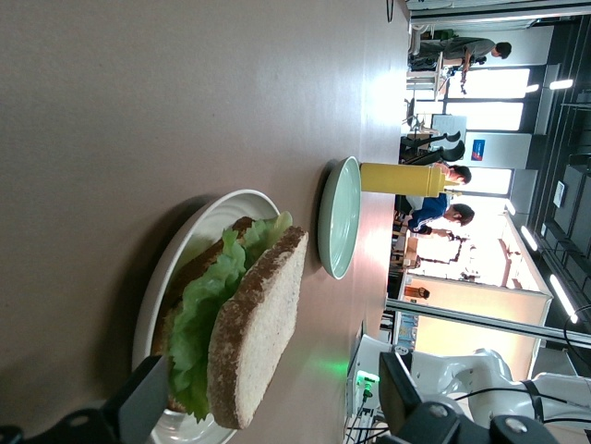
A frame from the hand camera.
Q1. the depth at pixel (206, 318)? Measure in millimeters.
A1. approx. 212 millimeters

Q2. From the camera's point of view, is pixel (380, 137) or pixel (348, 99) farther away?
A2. pixel (380, 137)

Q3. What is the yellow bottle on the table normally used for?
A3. A bottle of this kind is normally used for storing and dispensing a condiment, such as mustard.

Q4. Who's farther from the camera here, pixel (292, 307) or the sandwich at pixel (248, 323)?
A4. pixel (292, 307)

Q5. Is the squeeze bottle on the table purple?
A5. No, the bottle on the table is yellow.

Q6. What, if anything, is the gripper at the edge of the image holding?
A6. The gripper does not appear to be holding anything.

